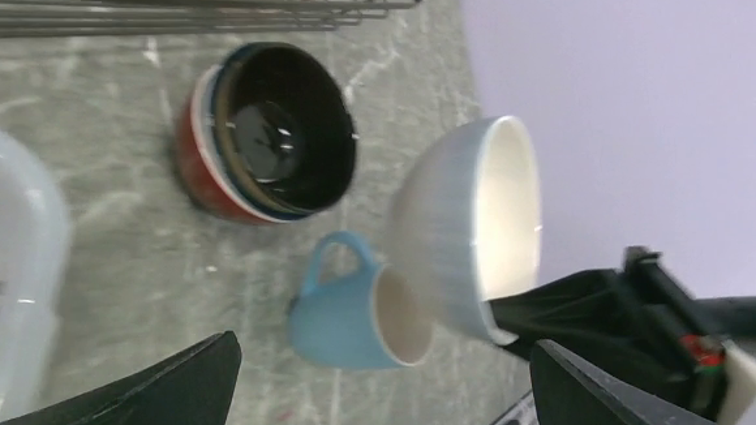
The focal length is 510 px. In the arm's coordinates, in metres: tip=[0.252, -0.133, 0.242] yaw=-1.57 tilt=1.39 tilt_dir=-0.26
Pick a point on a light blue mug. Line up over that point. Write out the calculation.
Light blue mug: at (361, 321)
Going straight down, the gripper lands at: (49, 404)
Offset right in the image ≈ 0.151 m
Offset up in the image ≈ 0.072 m
Image right, in the arm's axes = (cos(yaw), sin(yaw)) = (cos(-1.57), sin(-1.57)) = (0.001, -1.000)
Image up, in the arm's axes = (-sin(yaw), cos(yaw)) = (1.000, 0.001)
Move = offset right · image right + offset up · image up = 0.151 · (0.001, -1.000) + 0.072 · (1.000, 0.001) = (0.072, -0.151) m
Target = tip + move = (0.252, -0.133) + (0.072, -0.151) = (0.324, -0.284) m
Length of the move = √(0.072² + (-0.151)²) = 0.167 m
Lined up already (within 0.02 m)? 0.167 ≥ 0.02, so no
